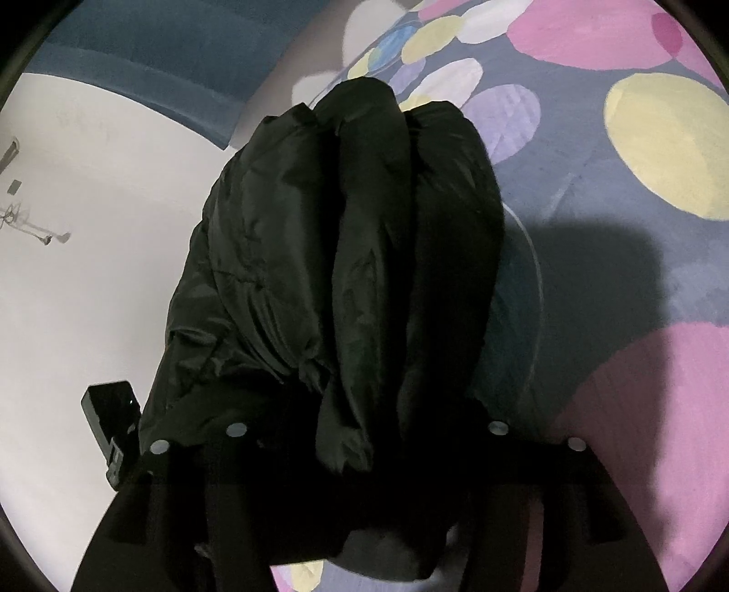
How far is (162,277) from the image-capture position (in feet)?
3.57

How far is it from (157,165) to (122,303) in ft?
2.02

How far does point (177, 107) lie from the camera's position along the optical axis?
52.4 centimetres

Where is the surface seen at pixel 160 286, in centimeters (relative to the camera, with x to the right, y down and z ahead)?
(-93.9, -11.9, 108.0)

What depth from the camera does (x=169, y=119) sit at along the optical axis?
0.63 meters

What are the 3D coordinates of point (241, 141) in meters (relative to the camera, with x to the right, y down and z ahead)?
(-0.406, -0.577, 0.769)

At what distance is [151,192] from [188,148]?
0.39m

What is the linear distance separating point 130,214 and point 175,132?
531 millimetres

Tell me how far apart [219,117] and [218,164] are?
303 millimetres

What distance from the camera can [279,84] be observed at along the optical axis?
0.58 meters

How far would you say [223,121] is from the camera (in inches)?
23.82

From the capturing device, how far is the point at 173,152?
2.540 ft

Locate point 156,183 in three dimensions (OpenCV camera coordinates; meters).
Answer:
(-0.902, -0.569, 0.910)

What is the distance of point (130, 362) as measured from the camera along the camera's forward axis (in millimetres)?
923

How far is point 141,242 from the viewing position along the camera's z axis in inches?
39.49

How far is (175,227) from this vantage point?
1.13 meters
